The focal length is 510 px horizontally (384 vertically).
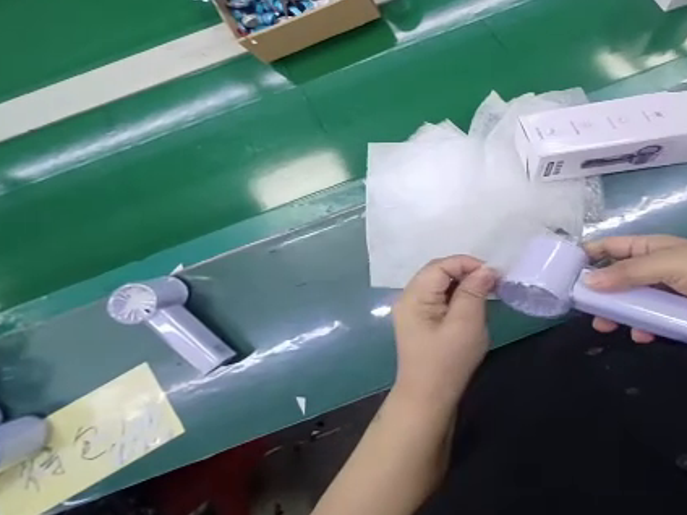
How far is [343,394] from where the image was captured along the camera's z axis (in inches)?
25.13

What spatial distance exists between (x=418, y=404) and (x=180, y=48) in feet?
2.33

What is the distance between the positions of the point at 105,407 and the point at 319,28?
651 millimetres

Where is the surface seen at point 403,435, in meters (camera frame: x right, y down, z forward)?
(0.041, 0.137, 0.361)

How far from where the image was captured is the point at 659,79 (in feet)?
1.69

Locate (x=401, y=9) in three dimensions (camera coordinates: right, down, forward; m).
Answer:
(0.073, -0.483, 0.669)

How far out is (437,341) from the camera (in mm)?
356

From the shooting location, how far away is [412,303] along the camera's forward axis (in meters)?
0.37

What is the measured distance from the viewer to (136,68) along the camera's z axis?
0.76 metres

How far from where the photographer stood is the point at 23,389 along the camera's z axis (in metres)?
0.78

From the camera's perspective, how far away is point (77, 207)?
810 millimetres

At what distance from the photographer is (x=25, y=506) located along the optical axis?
0.76 m

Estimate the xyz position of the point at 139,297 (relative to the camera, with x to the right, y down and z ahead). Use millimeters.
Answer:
(-214, 47, 657)

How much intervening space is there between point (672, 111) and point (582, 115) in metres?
0.10

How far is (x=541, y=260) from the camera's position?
1.189 ft

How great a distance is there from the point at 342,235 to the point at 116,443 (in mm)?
381
